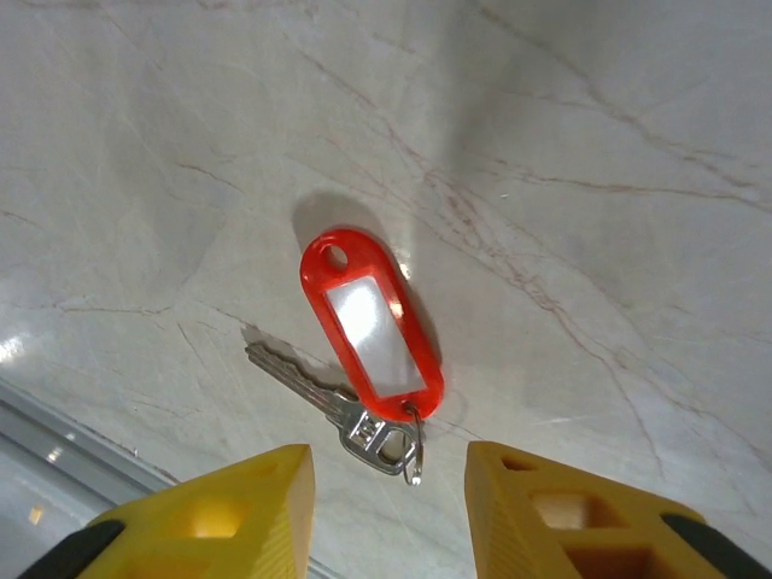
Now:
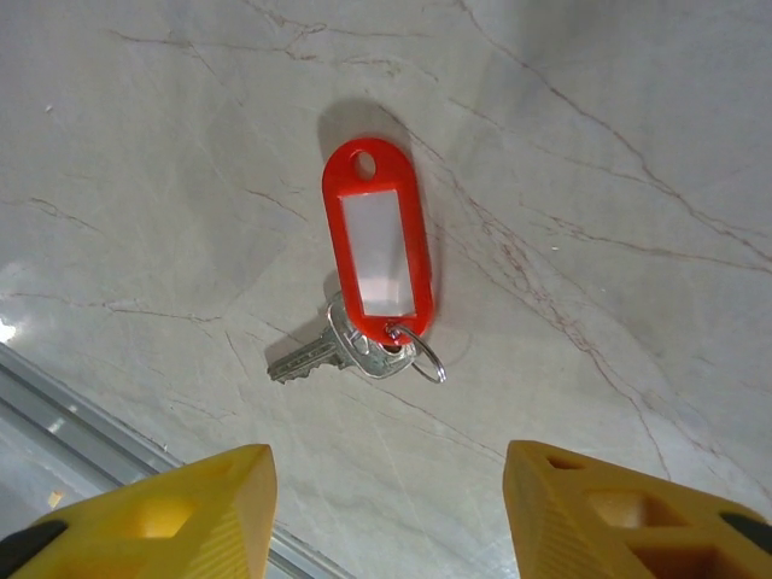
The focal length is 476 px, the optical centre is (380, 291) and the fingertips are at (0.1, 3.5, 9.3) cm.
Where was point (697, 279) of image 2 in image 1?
[661, 215]
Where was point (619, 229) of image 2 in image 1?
[570, 167]
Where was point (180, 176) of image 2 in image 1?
[109, 156]
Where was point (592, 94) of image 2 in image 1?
[527, 12]
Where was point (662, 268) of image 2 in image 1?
[622, 207]
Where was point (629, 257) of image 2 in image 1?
[584, 198]
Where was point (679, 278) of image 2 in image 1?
[641, 216]
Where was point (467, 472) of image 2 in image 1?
[438, 454]
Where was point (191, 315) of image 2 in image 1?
[141, 308]
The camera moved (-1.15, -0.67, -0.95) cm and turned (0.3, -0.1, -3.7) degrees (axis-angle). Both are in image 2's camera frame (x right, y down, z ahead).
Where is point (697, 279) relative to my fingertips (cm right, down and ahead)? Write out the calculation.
In image 1: (661, 215)
Lens distortion: small
With the camera's turn undone = (661, 215) rotated by (-0.3, 0.1, 3.7) degrees = (666, 236)
Shift in y = 236 − 279 = -43 px
Pixels from centre = 236 − 291 = -55 px
Depth = (focal length × move down − pixels from centre × move ahead) ÷ shift = (476 × (-0.67) − (-55) × (-0.95)) ÷ (-43) = (-318.92 − 52.25) ÷ (-43) = -371.17 ÷ (-43) = 8.6 cm
Right of the camera = (x − centre x) × depth ÷ focal length = (697 − 380) × 8.6 ÷ 476 = 5.7 cm
Down from the camera = (y − centre y) × depth ÷ focal length = (279 − 291) × 8.6 ÷ 476 = -0.2 cm
From the fingertips = (right, down, depth) − fingertips = (5.7, -0.2, 8.6) − (0.1, 3.5, 9.3) = (5.6, -3.7, -0.7) cm
Between the fingers? no
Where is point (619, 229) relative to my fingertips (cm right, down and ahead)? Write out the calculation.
In image 1: (570, 167)
Lens distortion: small
With the camera's turn undone = (570, 167) rotated by (-0.3, 0.1, 3.7) degrees = (578, 182)
Shift in y = 182 − 229 = -47 px
Pixels from centre = 182 − 291 = -109 px
Depth = (focal length × move down − pixels from centre × move ahead) ÷ shift = (476 × (-0.67) − (-109) × (-0.95)) ÷ (-47) = (-318.92 − 103.55) ÷ (-47) = -422.47 ÷ (-47) = 9.0 cm
Right of the camera = (x − centre x) × depth ÷ focal length = (619 − 380) × 9.0 ÷ 476 = 4.5 cm
Down from the camera = (y − centre y) × depth ÷ focal length = (229 − 291) × 9.0 ÷ 476 = -1.2 cm
From the fingertips = (right, down, depth) − fingertips = (4.5, -1.2, 9.0) − (0.1, 3.5, 9.3) = (4.4, -4.7, -0.3) cm
Between the fingers? no
